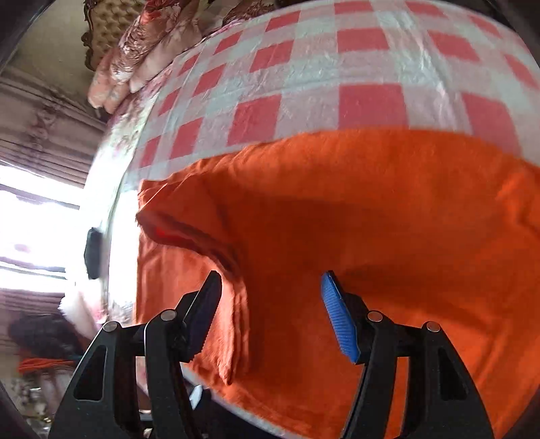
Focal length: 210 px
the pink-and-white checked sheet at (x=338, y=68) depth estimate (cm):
17.2
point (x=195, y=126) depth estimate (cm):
26.3
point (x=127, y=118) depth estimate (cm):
90.6
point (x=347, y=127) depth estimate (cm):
16.0
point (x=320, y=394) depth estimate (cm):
11.9
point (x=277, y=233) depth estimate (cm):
16.5
